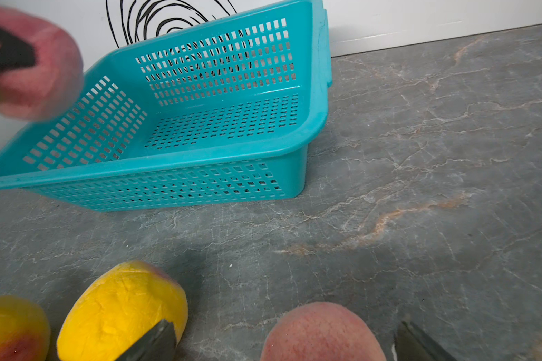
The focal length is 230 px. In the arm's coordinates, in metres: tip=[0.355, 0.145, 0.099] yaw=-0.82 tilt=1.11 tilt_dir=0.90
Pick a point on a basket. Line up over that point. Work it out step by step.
Basket: at (192, 122)
Going straight down, the gripper lands at: (314, 318)
Offset right in the picture: about -0.197 m
Offset up in the picture: about 0.271 m
Picture right, in the arm's axes = (cos(yaw), sin(yaw)) = (cos(-0.82), sin(-0.82)) = (0.682, -0.731)
Picture up, in the arm's axes = (-sin(yaw), cos(yaw)) = (0.731, 0.682)
Move = offset right * picture right + offset up * picture up = -0.197 * (0.682, -0.731) + 0.271 * (0.731, 0.682) = (0.064, 0.329) m
New position = tip + move = (0.355, 0.145) + (0.064, 0.329) = (0.419, 0.474) m
Distance to move = sqrt(0.064^2 + 0.329^2) = 0.335 m
Lined up before the move (within 0.02 m)? 0.335 >= 0.02, so no
